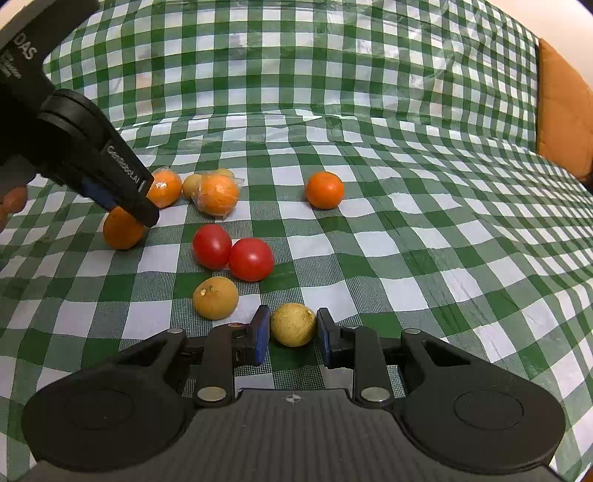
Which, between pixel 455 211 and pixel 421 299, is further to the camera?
pixel 455 211

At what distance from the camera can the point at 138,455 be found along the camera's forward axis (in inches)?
1.32

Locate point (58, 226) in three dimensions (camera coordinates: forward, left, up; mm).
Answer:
(214, 250, 23)

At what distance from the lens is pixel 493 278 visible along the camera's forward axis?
19.3cm

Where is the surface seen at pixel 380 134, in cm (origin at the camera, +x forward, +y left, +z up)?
(41.5, -14.2, 18.8)

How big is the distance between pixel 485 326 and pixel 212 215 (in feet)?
0.778

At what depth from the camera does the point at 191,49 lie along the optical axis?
1.240 ft

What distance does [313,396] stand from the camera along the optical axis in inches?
2.28

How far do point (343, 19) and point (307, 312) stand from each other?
532mm

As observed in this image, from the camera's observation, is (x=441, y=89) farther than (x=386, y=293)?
Yes

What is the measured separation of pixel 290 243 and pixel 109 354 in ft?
0.504

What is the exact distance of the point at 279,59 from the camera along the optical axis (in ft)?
1.367

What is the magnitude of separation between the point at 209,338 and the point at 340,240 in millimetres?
157

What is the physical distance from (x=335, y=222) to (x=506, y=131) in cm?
67.3

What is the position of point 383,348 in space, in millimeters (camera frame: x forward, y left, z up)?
(88, -31, -35)

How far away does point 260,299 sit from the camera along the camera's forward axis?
6.82 inches

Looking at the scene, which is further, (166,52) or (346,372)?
(166,52)

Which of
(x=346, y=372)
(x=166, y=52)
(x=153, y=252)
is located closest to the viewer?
(x=346, y=372)

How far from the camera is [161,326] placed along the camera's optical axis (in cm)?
15.1

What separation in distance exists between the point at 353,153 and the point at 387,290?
22.3cm

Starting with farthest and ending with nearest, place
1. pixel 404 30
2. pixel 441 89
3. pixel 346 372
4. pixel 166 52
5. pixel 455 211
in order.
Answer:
pixel 441 89 > pixel 404 30 > pixel 166 52 > pixel 455 211 > pixel 346 372

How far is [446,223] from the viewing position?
24.9cm

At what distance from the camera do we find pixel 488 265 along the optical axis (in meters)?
0.205
